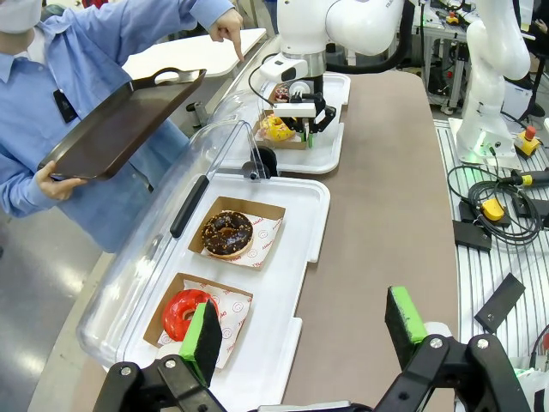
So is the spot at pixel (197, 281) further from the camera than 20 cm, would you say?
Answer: Yes
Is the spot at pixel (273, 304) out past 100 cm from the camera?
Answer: No
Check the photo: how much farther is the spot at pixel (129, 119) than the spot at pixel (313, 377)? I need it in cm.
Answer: ~13.8 cm
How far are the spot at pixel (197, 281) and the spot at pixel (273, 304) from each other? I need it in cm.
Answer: ~12.9 cm
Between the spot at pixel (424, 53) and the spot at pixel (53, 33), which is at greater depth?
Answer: The spot at pixel (424, 53)
